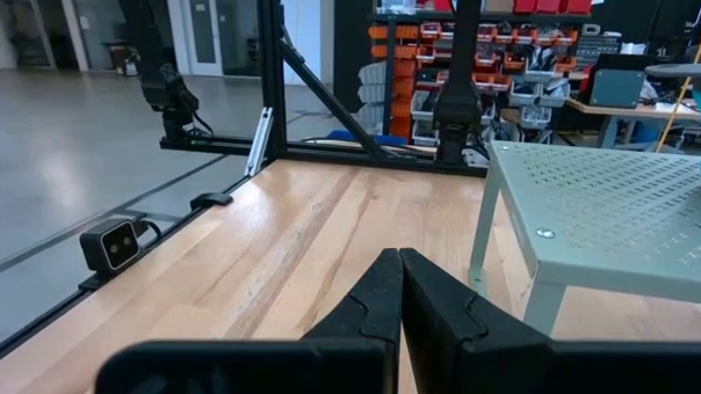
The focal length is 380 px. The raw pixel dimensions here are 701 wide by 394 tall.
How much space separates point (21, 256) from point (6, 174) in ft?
4.936

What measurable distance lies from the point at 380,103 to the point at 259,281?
101.98 inches

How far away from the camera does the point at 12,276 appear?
175.7 cm

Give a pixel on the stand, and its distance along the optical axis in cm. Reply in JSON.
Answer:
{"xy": [615, 209], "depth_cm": 22.7}

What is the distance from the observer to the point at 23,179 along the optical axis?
284.4 centimetres

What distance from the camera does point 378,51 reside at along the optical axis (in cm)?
280.7

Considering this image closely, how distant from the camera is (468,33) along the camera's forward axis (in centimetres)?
62.0

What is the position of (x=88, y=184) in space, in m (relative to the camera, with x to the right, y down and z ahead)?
(-1.920, -0.089, 2.782)

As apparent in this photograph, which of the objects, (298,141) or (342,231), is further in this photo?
(298,141)

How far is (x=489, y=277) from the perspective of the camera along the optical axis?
1.380 feet

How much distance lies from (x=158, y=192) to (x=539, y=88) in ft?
8.435

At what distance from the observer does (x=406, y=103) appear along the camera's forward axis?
275.7 cm

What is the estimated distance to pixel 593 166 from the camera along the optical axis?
30.4 cm

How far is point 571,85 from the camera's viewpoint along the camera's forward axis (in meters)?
2.157

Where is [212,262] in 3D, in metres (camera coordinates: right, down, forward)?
(-0.160, 0.077, 0.442)

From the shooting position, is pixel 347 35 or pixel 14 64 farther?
pixel 14 64

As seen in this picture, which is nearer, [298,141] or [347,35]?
[298,141]

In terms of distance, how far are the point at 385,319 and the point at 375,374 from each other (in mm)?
30
